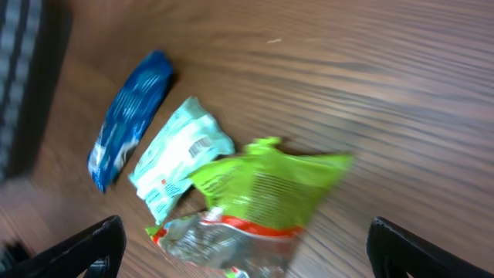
Input: Which side of the fingers is the blue packet at (140, 97) on, and how far over (millimetres)?
Output: 121 millimetres left
